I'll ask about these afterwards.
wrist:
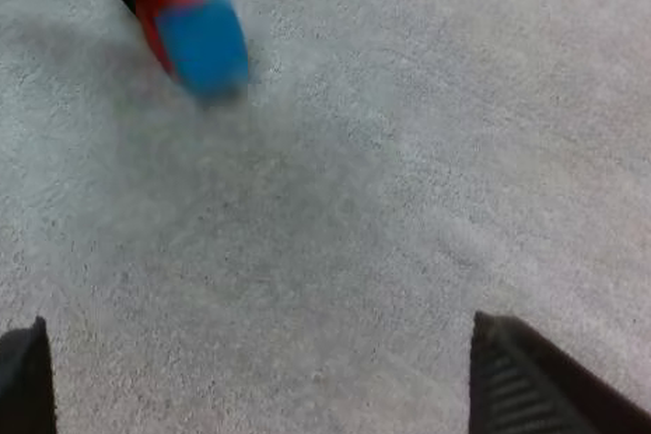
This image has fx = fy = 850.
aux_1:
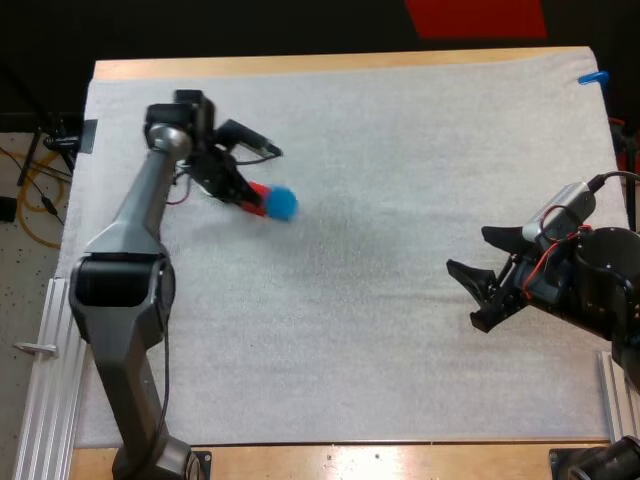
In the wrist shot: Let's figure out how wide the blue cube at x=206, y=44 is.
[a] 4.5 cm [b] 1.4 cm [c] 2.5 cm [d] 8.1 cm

a

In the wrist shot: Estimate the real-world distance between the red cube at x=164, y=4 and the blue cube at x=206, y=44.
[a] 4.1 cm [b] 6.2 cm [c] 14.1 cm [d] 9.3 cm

a

